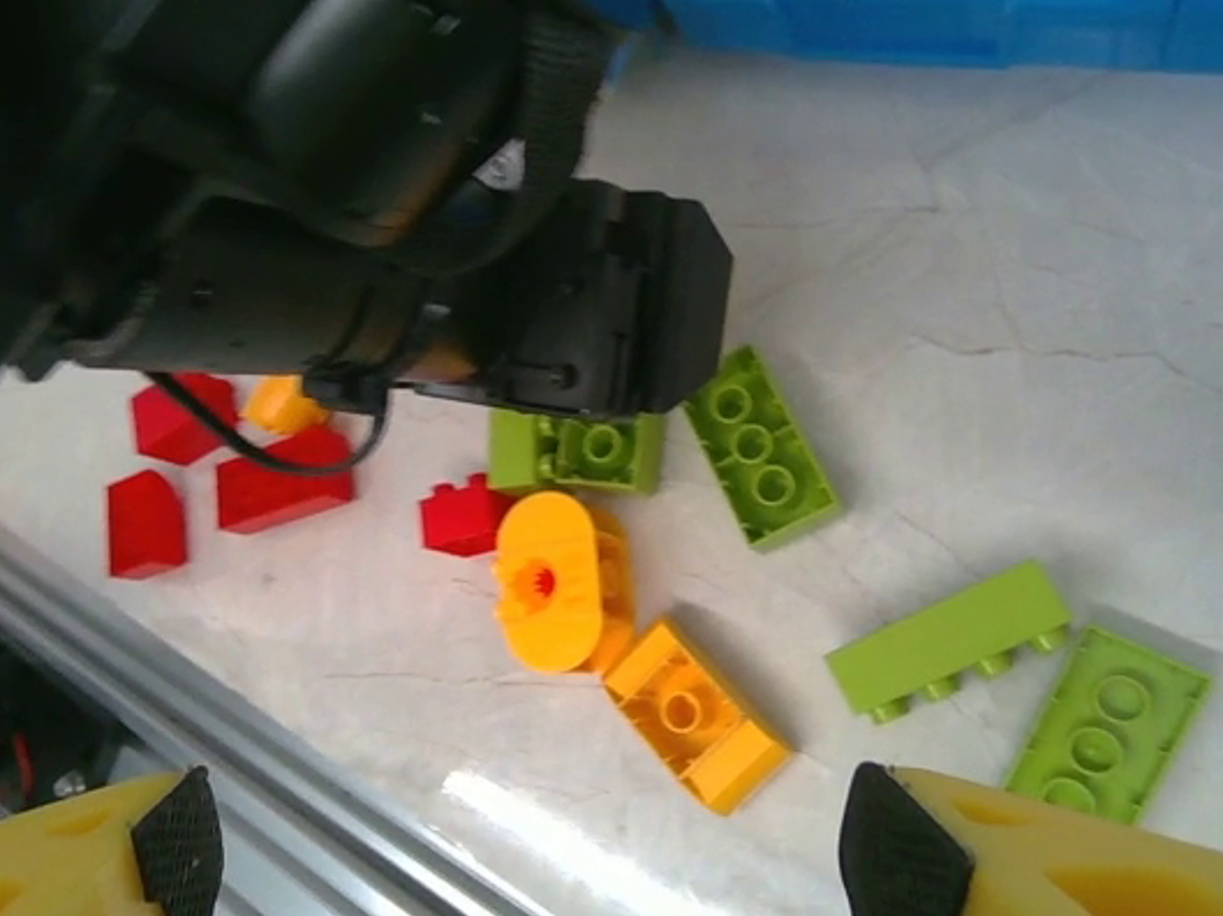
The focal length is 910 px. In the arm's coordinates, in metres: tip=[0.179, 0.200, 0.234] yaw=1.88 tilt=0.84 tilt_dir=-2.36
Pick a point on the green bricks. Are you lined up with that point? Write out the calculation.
Green bricks: pixel (761, 445)
Where the gripper would land if it went straight down: (849, 749)
Error right in the image: about -0.017 m
Error up in the image: about 0.099 m
Image right, in the arm's axes = (cos(yaw), sin(yaw)) = (cos(1.88), sin(1.88)) = (-0.304, 0.953)
Image up, in the arm's axes = (-sin(yaw), cos(yaw)) = (-0.953, -0.304)
Move = error right * image right + error up * image up = -0.017 * (-0.304, 0.953) + 0.099 * (-0.953, -0.304) = (-0.089, -0.046) m
New position = tip + move = (0.179, 0.200) + (-0.089, -0.046) = (0.090, 0.154) m
Length of the move = sqrt((-0.089)^2 + (-0.046)^2) = 0.100 m
Lined up (within 0.02 m)? 0.100 >= 0.02, so no
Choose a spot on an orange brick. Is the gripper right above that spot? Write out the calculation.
Orange brick: pixel (699, 715)
Where the gripper would land if it went straight down: (849, 749)
Error right in the image: about -0.043 m
Error up in the image: about 0.011 m
Image right, in the arm's axes = (cos(yaw), sin(yaw)) = (cos(1.88), sin(1.88)) = (-0.304, 0.953)
Image up, in the arm's axes = (-sin(yaw), cos(yaw)) = (-0.953, -0.304)
Move = error right * image right + error up * image up = -0.043 * (-0.304, 0.953) + 0.011 * (-0.953, -0.304) = (0.003, -0.044) m
New position = tip + move = (0.179, 0.200) + (0.003, -0.044) = (0.182, 0.156) m
Length of the move = sqrt(0.003^2 + (-0.044)^2) = 0.044 m
Lined up (within 0.02 m)? 0.044 >= 0.02, so no
